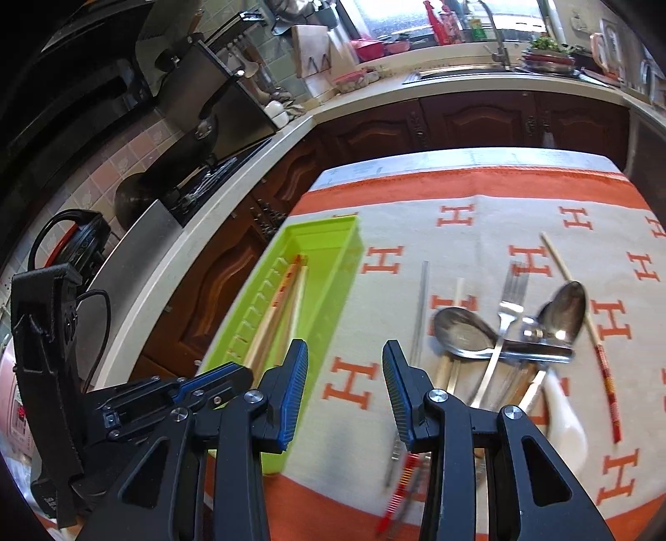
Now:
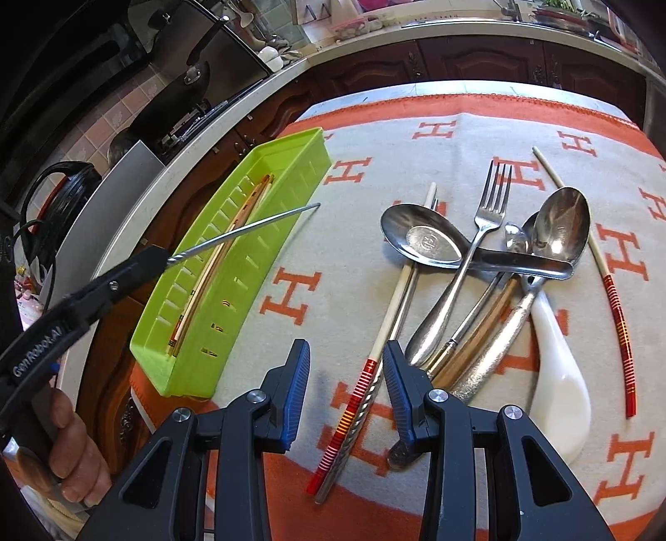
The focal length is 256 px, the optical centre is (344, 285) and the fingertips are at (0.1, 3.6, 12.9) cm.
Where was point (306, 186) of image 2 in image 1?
[346, 273]
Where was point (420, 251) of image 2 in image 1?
[460, 346]
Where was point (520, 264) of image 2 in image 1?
[535, 351]
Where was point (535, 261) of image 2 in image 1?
[546, 348]
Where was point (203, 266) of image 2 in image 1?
[247, 348]
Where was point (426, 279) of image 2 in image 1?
[465, 367]
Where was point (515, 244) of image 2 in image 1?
[531, 332]
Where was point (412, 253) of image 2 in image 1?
[455, 348]
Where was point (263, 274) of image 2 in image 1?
[319, 362]
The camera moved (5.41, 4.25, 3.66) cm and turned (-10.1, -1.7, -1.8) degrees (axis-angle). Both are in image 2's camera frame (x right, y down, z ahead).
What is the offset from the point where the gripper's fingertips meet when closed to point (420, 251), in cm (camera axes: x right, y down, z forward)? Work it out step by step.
Same point in image 1: (460, 346)
Lens distortion: too large to triangulate
Depth by eye: about 16.3 cm
Right of the camera: about 5.0 cm
Down from the camera: about -2.2 cm
From the fingertips = (right, down, depth) - fingertips = (5.0, -2.2, 16.3) - (0.1, 3.6, 12.9) = (4.9, -5.8, 3.4) cm
Between the fingers? no
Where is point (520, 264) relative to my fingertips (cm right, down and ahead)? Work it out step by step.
Same point in image 1: (535, 351)
Lens distortion: too large to triangulate
Depth by eye: about 12.0 cm
Right of the camera: about 10.0 cm
Down from the camera: about -1.2 cm
From the fingertips = (right, down, depth) - fingertips = (10.0, -1.2, 12.0) - (0.1, 3.6, 12.9) = (9.9, -4.8, -0.9) cm
Between the fingers? no
